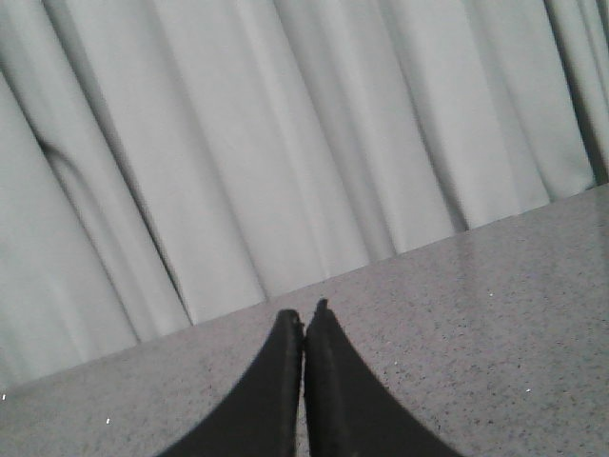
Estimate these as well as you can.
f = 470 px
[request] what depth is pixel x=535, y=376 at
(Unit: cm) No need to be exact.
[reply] About 35 cm.
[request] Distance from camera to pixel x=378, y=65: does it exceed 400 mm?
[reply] yes
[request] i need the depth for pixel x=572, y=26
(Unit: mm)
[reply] Roughly 682 mm.
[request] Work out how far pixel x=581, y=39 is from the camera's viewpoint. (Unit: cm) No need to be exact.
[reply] Maybe 68 cm.
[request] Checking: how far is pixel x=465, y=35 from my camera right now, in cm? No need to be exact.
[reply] Approximately 62 cm.
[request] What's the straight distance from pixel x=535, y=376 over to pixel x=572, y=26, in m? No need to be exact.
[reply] Just about 0.56 m.
